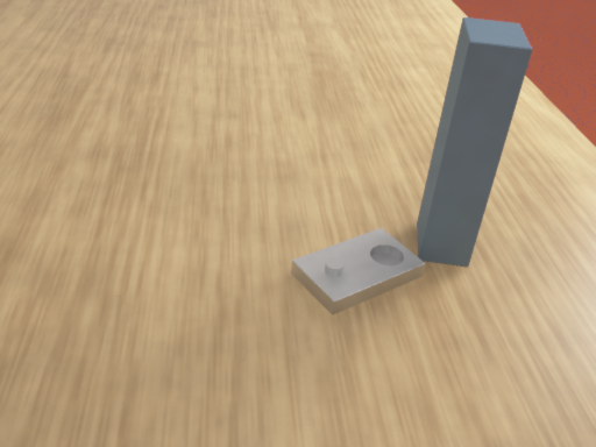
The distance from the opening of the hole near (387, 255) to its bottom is 0.9 centimeters.
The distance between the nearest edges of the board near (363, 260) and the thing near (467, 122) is 1.0 centimeters.
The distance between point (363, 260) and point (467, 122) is 13.1 centimeters.
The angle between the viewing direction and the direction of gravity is 55°.
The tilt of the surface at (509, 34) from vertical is 90°.
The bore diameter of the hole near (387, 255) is 2.7 centimeters.
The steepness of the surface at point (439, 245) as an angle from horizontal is 90°.
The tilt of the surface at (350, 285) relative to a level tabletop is 1°.
